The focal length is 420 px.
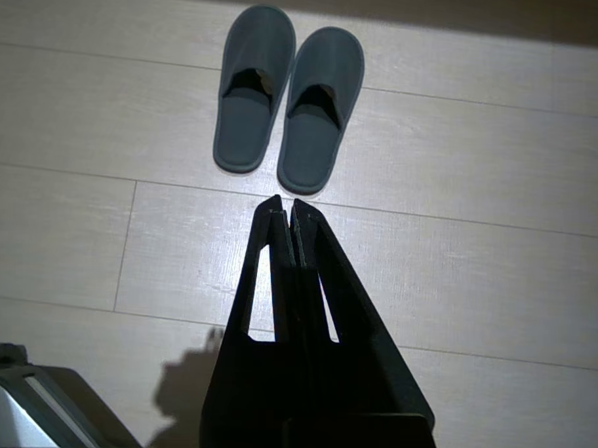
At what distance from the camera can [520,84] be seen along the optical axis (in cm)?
72.2

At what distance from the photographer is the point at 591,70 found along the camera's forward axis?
0.739 meters

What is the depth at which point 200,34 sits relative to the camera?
0.673 meters

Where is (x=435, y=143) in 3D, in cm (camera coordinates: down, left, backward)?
(-12.7, -21.0, -68.8)

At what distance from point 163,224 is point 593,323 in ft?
2.149

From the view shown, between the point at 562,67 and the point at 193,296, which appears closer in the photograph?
the point at 193,296

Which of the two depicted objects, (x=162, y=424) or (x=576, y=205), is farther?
(x=576, y=205)

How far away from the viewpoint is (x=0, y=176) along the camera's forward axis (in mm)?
594

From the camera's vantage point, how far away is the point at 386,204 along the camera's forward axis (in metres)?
0.663

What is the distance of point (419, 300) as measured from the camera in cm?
64.2

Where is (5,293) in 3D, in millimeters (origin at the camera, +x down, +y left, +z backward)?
(100, 422, -566)

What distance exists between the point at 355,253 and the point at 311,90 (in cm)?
25.6

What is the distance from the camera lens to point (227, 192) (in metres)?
0.636

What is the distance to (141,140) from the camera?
2.076ft

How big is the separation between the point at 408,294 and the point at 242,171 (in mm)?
307

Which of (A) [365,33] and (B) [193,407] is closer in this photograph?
(B) [193,407]

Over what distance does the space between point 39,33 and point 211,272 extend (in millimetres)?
476

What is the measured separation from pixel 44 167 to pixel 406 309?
582mm

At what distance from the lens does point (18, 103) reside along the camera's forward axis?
0.616 meters

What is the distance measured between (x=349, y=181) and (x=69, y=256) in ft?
1.421

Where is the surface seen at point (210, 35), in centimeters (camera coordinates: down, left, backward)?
(-30.6, 14.5, -67.4)
